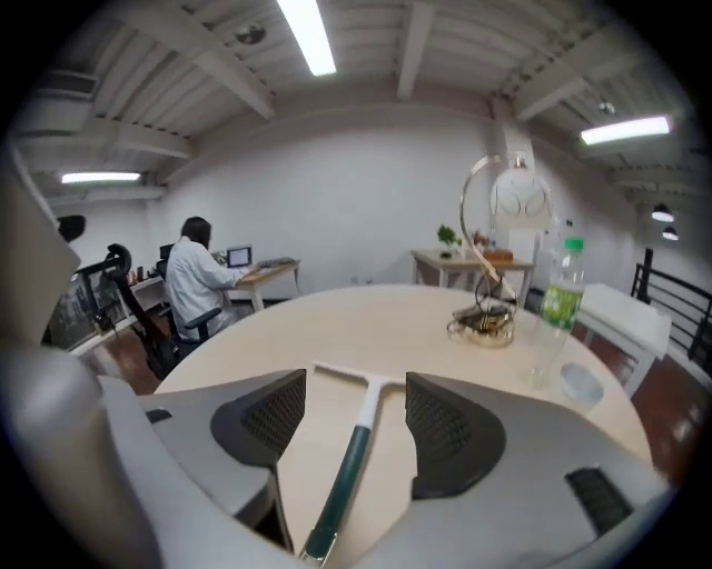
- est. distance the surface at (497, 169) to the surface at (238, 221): 386.1 cm
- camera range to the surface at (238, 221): 210.9 cm
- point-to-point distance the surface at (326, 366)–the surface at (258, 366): 15.4 cm
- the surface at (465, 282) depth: 225.0 cm
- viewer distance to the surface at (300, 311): 56.3 cm
